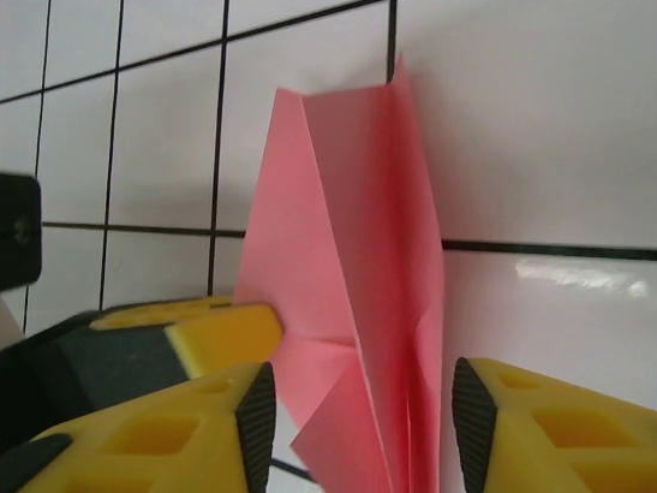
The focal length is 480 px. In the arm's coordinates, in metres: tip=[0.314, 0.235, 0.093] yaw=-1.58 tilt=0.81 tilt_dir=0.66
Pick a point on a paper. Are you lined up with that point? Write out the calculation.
Paper: pixel (342, 253)
Where the gripper would land if lowered straight down: (496, 337)
Error right in the image ≈ -0.035 m
Error up in the image ≈ 0.029 m
Image right, in the arm's axes = (cos(yaw), sin(yaw)) = (cos(-1.58), sin(-1.58)) = (-0.009, -1.000)
Image up, in the arm's axes = (-sin(yaw), cos(yaw)) = (1.000, -0.009)
Move = error right * image right + error up * image up = -0.035 * (-0.009, -1.000) + 0.029 * (1.000, -0.009) = (0.029, 0.035) m
New position = tip + move = (0.314, 0.235) + (0.029, 0.035) = (0.343, 0.270) m
Length of the move = sqrt(0.029^2 + 0.035^2) = 0.045 m
Lined up (within 0.02 m)? 0.045 >= 0.02, so no
